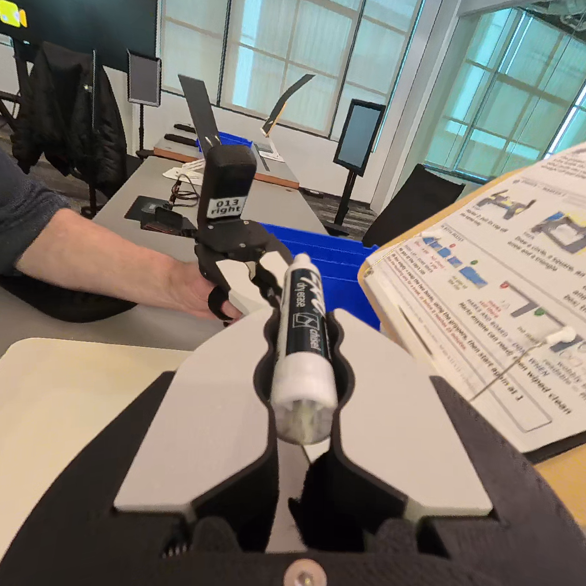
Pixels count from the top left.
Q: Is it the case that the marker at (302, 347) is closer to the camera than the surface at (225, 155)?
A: Yes
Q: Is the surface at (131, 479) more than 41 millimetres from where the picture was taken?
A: Yes
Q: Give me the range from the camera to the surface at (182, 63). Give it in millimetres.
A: 4616
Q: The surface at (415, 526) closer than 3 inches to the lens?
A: Yes
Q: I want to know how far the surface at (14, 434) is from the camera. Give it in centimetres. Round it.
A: 31
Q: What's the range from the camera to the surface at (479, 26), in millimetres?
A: 4633
